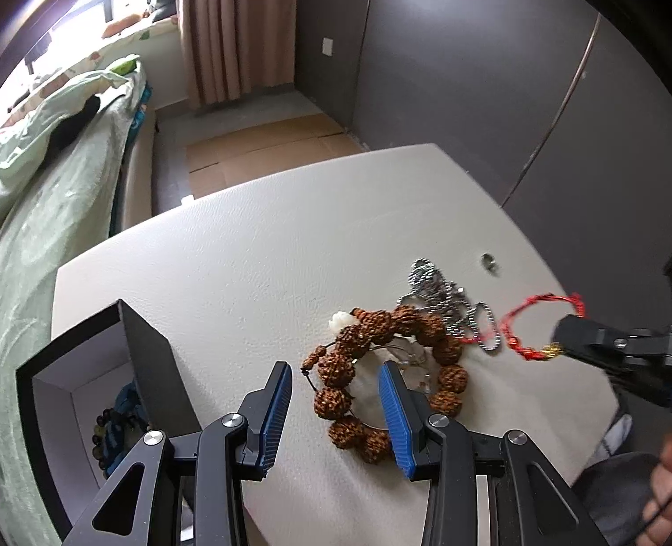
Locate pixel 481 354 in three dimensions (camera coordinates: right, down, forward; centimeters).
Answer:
(9.7, 5.2, 15.8)

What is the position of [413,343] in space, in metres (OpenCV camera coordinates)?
(0.047, 0.041, 0.154)

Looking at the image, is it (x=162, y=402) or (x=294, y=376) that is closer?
(x=162, y=402)

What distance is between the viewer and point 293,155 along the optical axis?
0.960 m

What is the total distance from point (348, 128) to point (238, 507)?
122.6 centimetres

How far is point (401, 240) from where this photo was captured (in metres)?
0.201

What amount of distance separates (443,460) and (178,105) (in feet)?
5.583

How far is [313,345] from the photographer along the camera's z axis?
15.3cm

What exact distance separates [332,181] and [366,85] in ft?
2.824

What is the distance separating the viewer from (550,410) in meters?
0.133

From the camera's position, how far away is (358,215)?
21.0 centimetres

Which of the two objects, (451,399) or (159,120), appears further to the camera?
(159,120)

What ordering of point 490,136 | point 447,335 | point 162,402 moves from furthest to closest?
point 490,136, point 447,335, point 162,402

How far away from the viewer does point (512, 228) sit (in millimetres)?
221

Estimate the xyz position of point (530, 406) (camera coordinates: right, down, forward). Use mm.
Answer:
(136, 89, 137)

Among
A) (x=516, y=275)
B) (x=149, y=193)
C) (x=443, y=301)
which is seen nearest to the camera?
(x=443, y=301)

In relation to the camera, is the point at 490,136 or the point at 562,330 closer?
the point at 562,330

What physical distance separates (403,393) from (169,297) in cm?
15.7

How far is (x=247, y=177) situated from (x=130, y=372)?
2.856 ft

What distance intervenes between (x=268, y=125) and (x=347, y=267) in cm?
117.5

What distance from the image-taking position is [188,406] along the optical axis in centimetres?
12.0

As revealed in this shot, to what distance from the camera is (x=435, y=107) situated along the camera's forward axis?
24.11 inches

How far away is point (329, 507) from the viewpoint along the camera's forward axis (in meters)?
0.103
